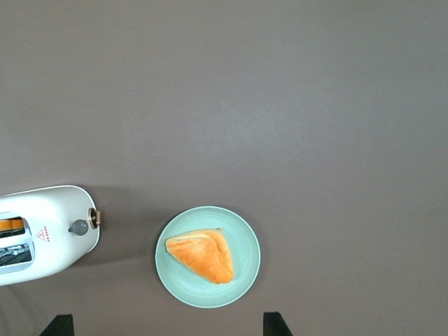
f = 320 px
Q1. Am I to the right of the toaster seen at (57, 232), meaning I should slide left?
A1. Yep.

Q2. What forward distance along the tool axis separates the fingertips from the toaster? [centimetres] Leave out the unit.
A2. 31.0

